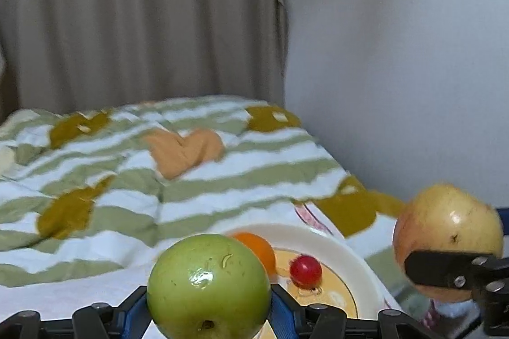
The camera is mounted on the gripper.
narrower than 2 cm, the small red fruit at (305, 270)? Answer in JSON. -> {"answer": false}
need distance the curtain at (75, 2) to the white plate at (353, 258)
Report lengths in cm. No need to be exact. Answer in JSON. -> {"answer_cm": 124}
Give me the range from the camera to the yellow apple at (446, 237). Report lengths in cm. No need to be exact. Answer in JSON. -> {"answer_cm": 14}
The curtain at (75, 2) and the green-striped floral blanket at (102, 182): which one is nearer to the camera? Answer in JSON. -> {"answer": "green-striped floral blanket"}
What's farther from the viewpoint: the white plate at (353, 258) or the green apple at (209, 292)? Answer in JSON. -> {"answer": "white plate"}
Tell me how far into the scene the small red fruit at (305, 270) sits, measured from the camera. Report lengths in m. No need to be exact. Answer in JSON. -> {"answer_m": 0.31}
